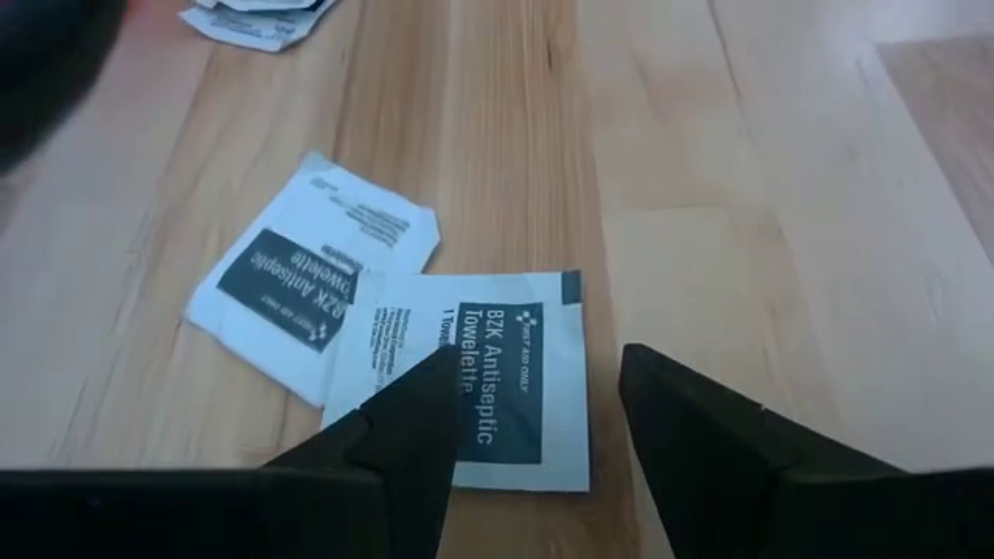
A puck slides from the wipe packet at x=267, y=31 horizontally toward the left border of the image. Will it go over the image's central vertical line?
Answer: no
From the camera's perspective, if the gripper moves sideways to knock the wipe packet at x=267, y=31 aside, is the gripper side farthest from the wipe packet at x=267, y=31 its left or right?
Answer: right
